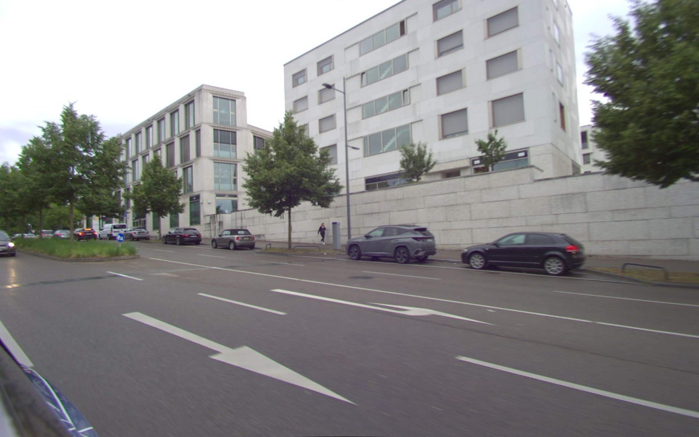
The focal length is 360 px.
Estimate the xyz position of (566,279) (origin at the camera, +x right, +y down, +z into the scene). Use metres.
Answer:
(7.05, 1.90, 11.53)

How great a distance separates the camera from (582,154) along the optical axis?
106ft

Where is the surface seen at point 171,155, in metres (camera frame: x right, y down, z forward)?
(-23.34, -8.12, 49.08)

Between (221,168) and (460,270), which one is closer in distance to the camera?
(460,270)

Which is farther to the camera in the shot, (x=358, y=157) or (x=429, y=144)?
(x=358, y=157)

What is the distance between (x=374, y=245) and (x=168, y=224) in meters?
40.2

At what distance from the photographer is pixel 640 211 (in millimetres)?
16279

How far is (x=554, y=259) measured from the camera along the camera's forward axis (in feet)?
39.1

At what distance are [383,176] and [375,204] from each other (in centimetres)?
628

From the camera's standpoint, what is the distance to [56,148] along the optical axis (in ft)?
65.0

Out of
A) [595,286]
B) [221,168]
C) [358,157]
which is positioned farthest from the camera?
[221,168]

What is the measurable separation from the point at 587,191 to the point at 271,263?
15402 millimetres

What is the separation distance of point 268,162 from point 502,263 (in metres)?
14.7

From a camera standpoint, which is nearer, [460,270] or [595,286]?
[595,286]

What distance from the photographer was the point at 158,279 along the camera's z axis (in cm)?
1034

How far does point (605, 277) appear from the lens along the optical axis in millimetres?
11526

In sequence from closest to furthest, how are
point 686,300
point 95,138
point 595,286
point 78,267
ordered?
1. point 686,300
2. point 595,286
3. point 78,267
4. point 95,138

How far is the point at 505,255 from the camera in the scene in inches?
513

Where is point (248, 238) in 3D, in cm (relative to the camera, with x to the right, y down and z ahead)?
(-663, 143, 2509)

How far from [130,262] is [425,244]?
1281cm

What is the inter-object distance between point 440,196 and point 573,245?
11219 millimetres

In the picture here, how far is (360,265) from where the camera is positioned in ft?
50.9

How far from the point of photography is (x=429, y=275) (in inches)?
478
